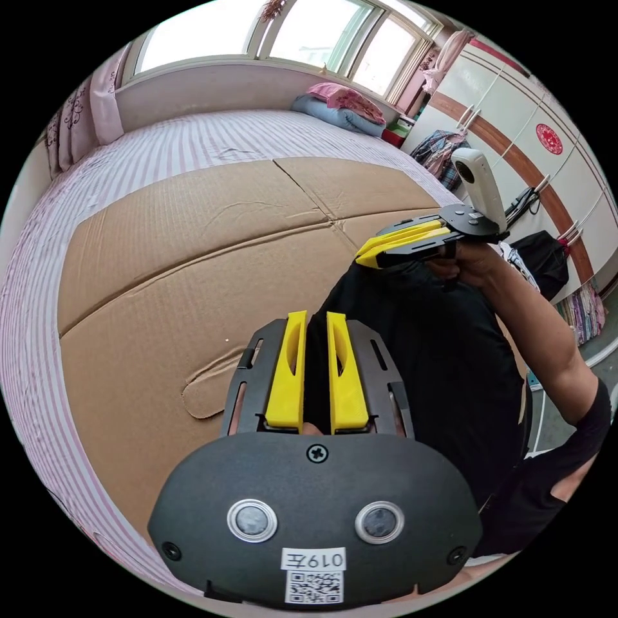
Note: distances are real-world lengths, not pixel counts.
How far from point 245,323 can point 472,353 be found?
1.619 feet

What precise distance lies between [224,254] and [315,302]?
16.6 cm

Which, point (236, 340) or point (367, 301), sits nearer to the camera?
point (236, 340)

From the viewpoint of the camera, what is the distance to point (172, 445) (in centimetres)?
14.2

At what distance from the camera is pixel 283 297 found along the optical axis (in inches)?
10.40

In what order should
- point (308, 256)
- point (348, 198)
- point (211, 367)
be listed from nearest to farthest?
point (211, 367) < point (308, 256) < point (348, 198)

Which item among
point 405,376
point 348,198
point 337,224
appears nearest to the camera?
point 405,376

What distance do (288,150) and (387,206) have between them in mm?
454

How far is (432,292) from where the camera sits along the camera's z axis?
0.36 metres

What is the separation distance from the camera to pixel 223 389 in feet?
0.63

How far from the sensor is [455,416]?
0.25 metres

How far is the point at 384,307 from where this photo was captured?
301 millimetres

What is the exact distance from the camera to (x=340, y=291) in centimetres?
28.0

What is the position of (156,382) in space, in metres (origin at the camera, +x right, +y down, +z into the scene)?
(-0.192, 0.084, 0.166)

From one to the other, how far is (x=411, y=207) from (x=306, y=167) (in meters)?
0.41

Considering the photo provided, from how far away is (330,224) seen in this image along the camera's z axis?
368mm

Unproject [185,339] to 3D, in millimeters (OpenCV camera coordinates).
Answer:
(-162, 33, 199)

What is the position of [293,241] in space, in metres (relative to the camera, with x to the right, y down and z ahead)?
(-0.033, -0.133, 0.315)

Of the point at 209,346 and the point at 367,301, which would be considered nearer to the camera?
the point at 209,346

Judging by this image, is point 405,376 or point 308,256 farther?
point 308,256

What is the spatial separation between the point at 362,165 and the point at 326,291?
2.196ft

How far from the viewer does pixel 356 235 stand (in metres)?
0.38

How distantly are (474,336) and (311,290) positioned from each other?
0.44m
